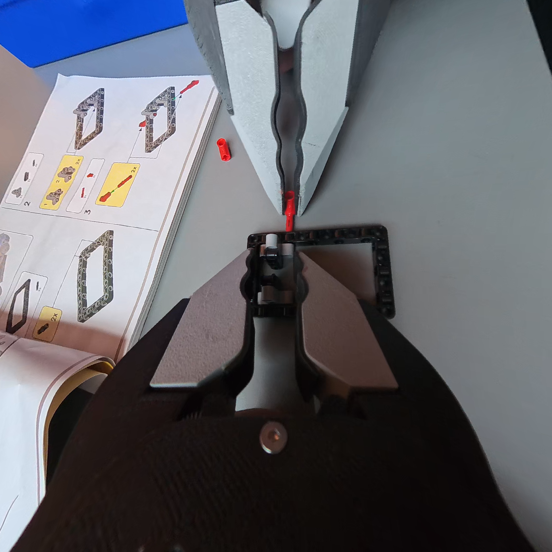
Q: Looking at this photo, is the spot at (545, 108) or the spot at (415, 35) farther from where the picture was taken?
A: The spot at (415, 35)
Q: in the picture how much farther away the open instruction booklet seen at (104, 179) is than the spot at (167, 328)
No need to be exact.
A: About 12 cm
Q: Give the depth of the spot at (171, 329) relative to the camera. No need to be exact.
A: About 8 cm
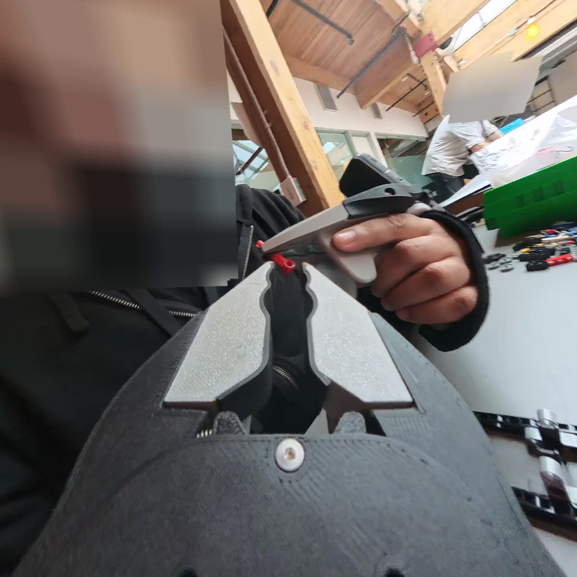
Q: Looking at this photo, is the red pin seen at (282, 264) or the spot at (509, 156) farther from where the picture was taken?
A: The spot at (509, 156)
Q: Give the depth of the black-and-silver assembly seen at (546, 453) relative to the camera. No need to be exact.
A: About 12 cm
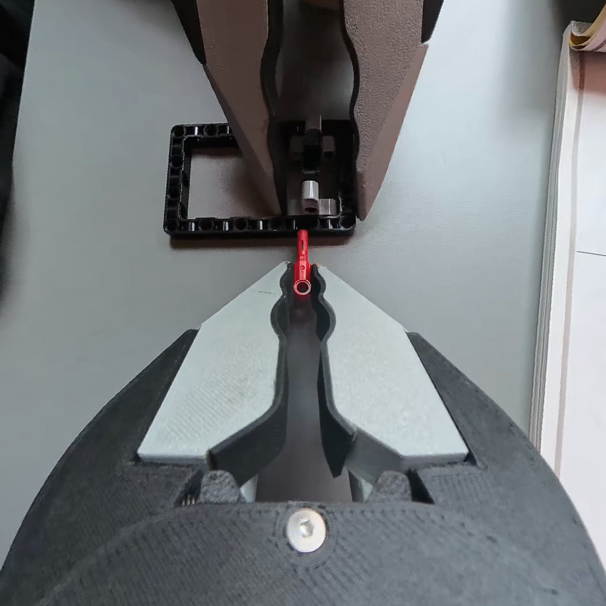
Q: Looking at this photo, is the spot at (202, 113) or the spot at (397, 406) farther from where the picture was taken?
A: The spot at (202, 113)
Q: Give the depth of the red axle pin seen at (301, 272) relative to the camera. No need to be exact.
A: About 14 cm
